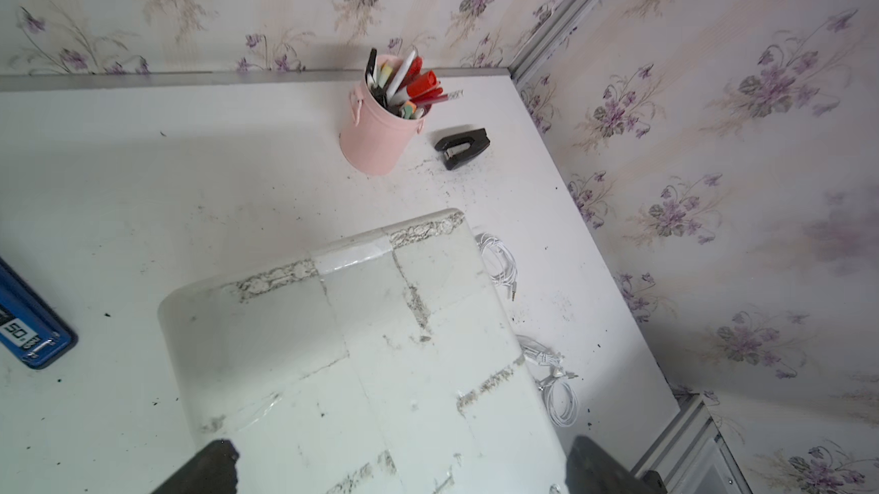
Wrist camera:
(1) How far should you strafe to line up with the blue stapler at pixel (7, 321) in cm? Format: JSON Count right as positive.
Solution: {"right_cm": -30.9}
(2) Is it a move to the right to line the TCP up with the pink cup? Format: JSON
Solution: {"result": false}
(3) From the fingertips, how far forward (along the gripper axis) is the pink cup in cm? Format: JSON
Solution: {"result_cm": 39.3}
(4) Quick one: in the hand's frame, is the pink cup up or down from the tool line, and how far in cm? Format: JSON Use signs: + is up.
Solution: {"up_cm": 2.6}
